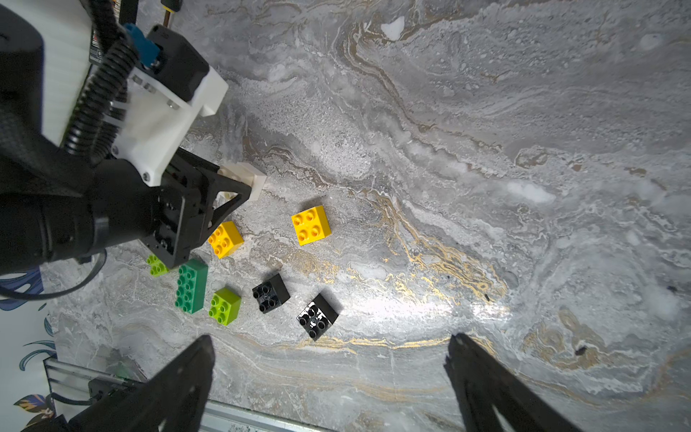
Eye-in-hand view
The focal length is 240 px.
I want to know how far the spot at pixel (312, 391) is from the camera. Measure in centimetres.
29.8
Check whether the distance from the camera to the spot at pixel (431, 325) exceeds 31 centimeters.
nope
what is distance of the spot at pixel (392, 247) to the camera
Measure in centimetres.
24.6
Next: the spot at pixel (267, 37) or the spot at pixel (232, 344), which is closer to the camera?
spot at pixel (267, 37)
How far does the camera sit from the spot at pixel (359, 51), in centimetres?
24.0
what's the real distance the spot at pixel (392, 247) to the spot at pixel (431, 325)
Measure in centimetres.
8.0
